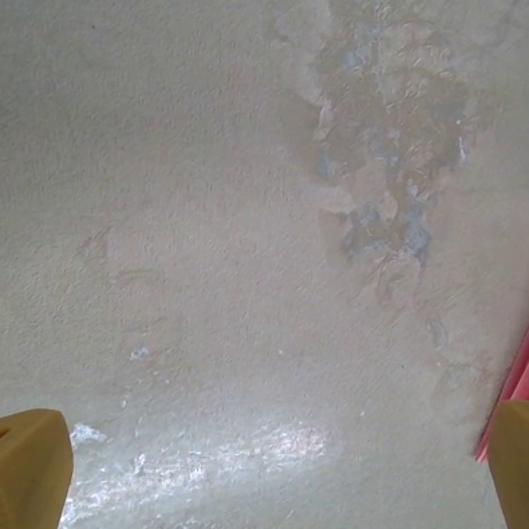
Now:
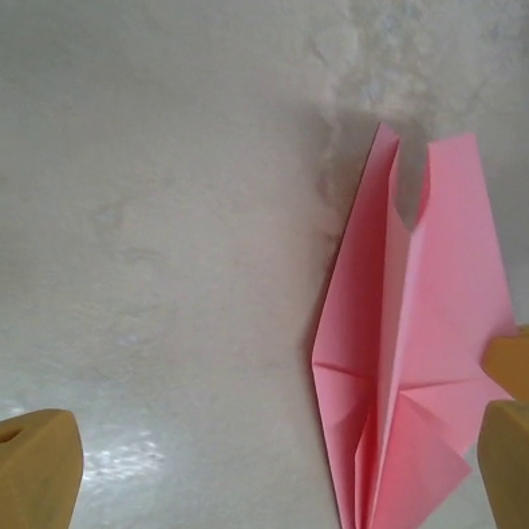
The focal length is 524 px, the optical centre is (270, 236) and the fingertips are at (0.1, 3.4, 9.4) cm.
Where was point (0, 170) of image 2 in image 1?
out of view
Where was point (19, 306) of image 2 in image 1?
[28, 341]
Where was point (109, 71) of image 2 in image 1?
[60, 120]
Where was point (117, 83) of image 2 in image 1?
[70, 128]
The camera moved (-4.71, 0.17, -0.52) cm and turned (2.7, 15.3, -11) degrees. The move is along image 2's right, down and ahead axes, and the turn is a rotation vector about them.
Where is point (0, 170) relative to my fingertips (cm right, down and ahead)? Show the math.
Same point in image 1: out of view, so can't triangulate
Depth by eye ≈ 11.9 cm
Right of the camera = (x - centre x) × depth / focal length = (0 - 270) × 11.9 / 524 = -6.1 cm
Down from the camera = (y - centre y) × depth / focal length = (170 - 236) × 11.9 / 524 = -1.5 cm
Offset = (right, down, depth) - fingertips = (-6.1, -1.5, 11.9) - (0.1, 3.4, 9.4) = (-6.2, -4.9, 2.5) cm
Between the fingers? no
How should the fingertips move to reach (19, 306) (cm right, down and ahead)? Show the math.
Same point in image 1: (28, 341)
Lens distortion: small
With the camera's turn undone = (28, 341) rotated by (-2.7, -15.3, 11) degrees = (-197, 316)
Parallax in x = -197 - 19 = -216 px
Pixels from centre = -197 - 270 = -467 px
Depth = (focal length × move right - pixels from centre × move ahead) / parallax = (524 × (-4.71) - (-467) × (-0.52)) / (-216) = (-2468.04 - 242.84) / (-216) = -2710.88 / (-216) = 12.6 cm
Right of the camera = (x - centre x) × depth / focal length = (19 - 270) × 12.6 / 524 = -6.0 cm
Down from the camera = (y - centre y) × depth / focal length = (306 - 236) × 12.6 / 524 = 1.7 cm
Offset = (right, down, depth) - fingertips = (-6.0, 1.7, 12.6) - (0.1, 3.4, 9.4) = (-6.1, -1.7, 3.2) cm
Between the fingers? no
